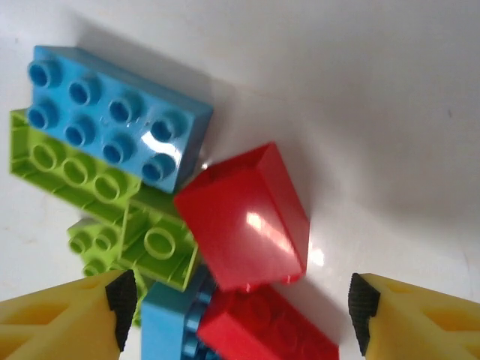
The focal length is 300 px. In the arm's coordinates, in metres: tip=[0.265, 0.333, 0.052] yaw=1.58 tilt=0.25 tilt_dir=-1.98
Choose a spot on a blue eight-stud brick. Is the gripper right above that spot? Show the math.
Blue eight-stud brick: at (112, 112)
Going straight down, the gripper lands at: (246, 274)
Gap right in the picture ~ -0.049 m
Gap up in the picture ~ 0.050 m
Picture right, in the arm's axes = (cos(yaw), sin(yaw)) = (cos(1.58), sin(1.58)) = (-0.009, 1.000)
Picture up, in the arm's axes = (-sin(yaw), cos(yaw)) = (-1.000, -0.009)
Move = gap right * picture right + gap up * picture up = -0.049 * (-0.009, 1.000) + 0.050 * (-1.000, -0.009) = (-0.050, -0.049) m
New position = tip + move = (0.265, 0.333) + (-0.050, -0.049) = (0.215, 0.284) m
Distance to move = sqrt((-0.050)**2 + (-0.049)**2) = 0.070 m
Lined up (within 0.02 m)? 0.070 >= 0.02, so no
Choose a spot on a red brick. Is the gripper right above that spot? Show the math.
Red brick: at (244, 217)
Going straight down, the gripper lands at: (246, 274)
Gap right in the picture ~ -0.001 m
Gap up in the picture ~ 0.021 m
Picture right, in the arm's axes = (cos(yaw), sin(yaw)) = (cos(1.58), sin(1.58)) = (-0.009, 1.000)
Picture up, in the arm's axes = (-sin(yaw), cos(yaw)) = (-1.000, -0.009)
Move = gap right * picture right + gap up * picture up = -0.001 * (-0.009, 1.000) + 0.021 * (-1.000, -0.009) = (-0.021, -0.001) m
New position = tip + move = (0.265, 0.333) + (-0.021, -0.001) = (0.244, 0.332) m
Distance to move = sqrt((-0.021)**2 + (-0.001)**2) = 0.021 m
Lined up (within 0.02 m)? 0.021 >= 0.02, so no
